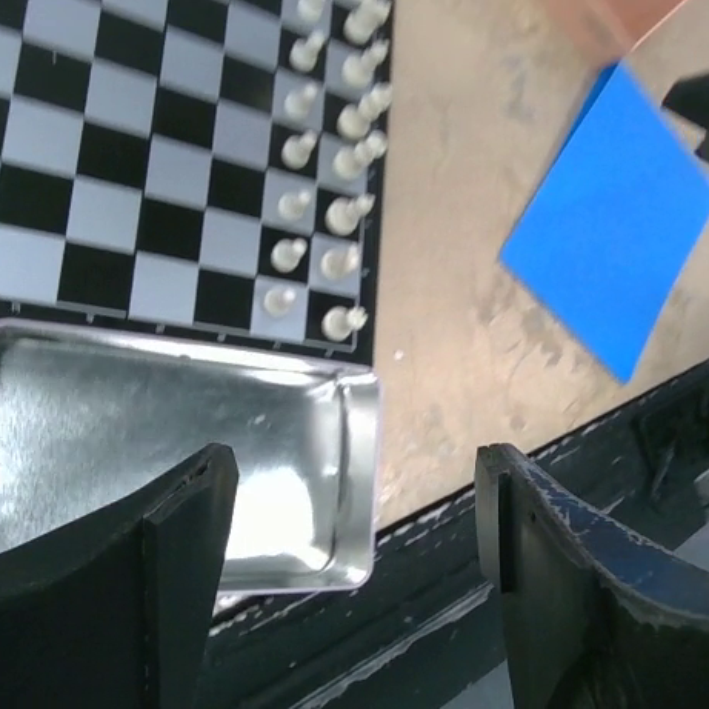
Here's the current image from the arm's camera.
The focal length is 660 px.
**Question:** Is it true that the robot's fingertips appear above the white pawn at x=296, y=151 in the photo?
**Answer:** no

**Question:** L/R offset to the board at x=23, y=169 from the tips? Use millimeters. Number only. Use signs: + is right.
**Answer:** -168

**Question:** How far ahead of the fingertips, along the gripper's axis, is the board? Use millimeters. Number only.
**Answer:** 187

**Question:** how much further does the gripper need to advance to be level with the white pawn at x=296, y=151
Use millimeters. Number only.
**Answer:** 254

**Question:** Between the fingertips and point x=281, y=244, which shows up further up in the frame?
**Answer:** point x=281, y=244

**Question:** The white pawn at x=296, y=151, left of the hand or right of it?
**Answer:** left

